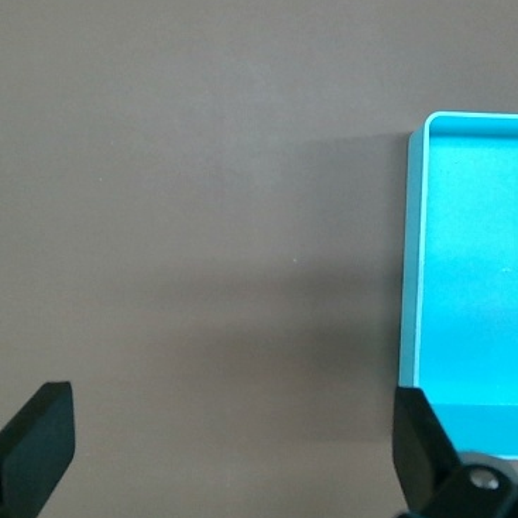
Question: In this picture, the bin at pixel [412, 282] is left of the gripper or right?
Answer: right

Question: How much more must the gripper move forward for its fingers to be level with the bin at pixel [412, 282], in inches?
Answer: roughly 14.3 in

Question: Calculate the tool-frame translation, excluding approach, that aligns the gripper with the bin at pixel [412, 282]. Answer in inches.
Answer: 5.9 in right, 2.5 in down

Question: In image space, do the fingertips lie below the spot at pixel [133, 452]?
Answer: no

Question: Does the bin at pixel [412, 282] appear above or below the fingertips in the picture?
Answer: above

